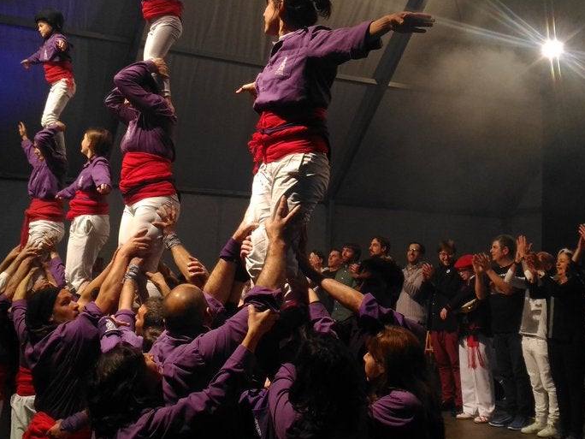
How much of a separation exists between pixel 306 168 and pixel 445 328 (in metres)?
5.67

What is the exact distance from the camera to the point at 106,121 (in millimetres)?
11843

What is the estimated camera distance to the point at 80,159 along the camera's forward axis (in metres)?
12.3

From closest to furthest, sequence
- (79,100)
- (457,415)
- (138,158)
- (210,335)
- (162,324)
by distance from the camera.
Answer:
(210,335)
(162,324)
(138,158)
(457,415)
(79,100)

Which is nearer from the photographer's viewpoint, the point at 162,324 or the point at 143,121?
the point at 162,324

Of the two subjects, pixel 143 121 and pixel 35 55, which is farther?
pixel 35 55

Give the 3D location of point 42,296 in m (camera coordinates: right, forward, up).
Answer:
(-1.31, 4.24, -0.40)

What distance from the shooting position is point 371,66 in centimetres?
1260

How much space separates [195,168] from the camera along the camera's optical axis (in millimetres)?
12853

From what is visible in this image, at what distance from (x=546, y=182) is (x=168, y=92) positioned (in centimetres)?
884

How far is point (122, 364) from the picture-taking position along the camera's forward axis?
105 inches

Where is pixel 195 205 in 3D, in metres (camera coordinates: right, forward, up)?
(-1.58, 12.96, 0.22)

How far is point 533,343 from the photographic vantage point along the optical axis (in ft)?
23.8

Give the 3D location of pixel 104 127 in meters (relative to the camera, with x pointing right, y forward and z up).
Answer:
(-2.77, 11.85, 1.37)

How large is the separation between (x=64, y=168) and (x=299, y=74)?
13.0 feet

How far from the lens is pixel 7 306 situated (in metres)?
5.32

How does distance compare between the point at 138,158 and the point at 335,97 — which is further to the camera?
the point at 335,97

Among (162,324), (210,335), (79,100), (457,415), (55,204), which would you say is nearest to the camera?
(210,335)

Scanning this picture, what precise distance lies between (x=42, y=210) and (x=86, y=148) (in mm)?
975

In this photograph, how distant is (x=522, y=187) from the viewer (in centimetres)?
1472

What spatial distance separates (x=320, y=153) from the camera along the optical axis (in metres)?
3.37

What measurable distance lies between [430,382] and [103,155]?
11.9ft

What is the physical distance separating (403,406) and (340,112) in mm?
10415
